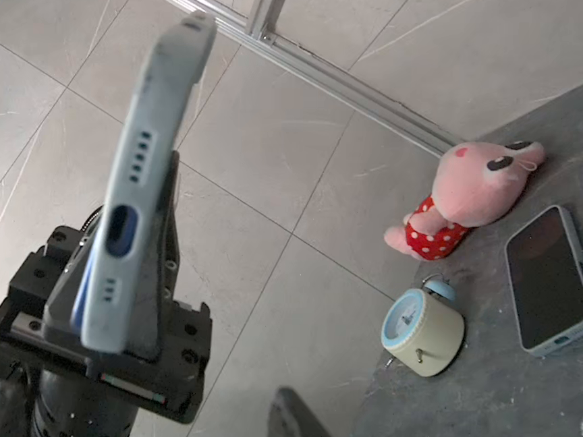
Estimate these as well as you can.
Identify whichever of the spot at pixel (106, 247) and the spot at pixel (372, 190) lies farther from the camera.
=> The spot at pixel (372, 190)
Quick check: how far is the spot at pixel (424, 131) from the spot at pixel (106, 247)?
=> 91.2 centimeters
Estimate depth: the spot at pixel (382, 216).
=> 91.7 centimeters
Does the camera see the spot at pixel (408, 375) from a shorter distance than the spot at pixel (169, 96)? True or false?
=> False
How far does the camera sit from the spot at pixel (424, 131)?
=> 94.6 centimeters
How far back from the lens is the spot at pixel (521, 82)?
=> 77.0 centimeters
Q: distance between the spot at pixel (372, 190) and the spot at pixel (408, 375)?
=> 33.0 centimeters
